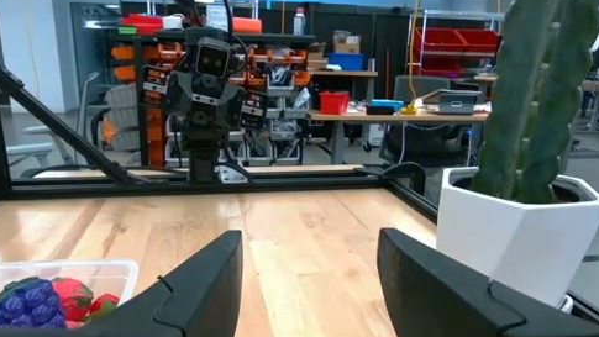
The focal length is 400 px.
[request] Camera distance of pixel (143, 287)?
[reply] 16.9 inches
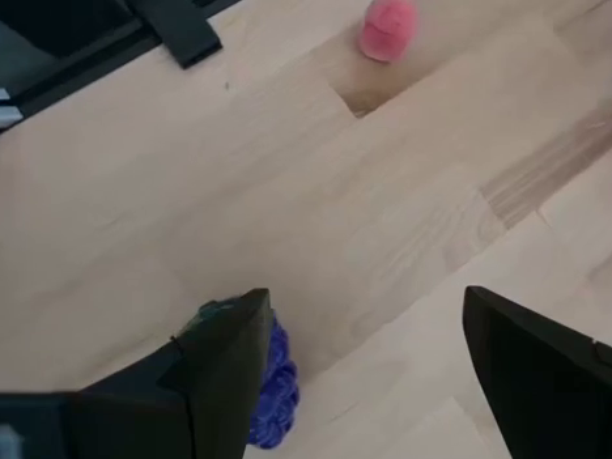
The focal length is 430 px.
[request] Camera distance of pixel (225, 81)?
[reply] 8.7 inches
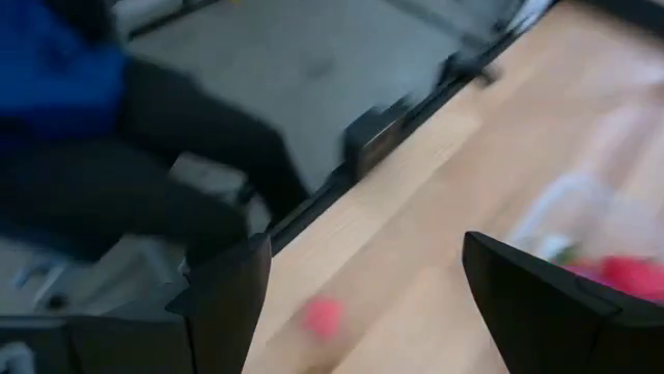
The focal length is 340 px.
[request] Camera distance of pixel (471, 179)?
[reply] 12.3 inches
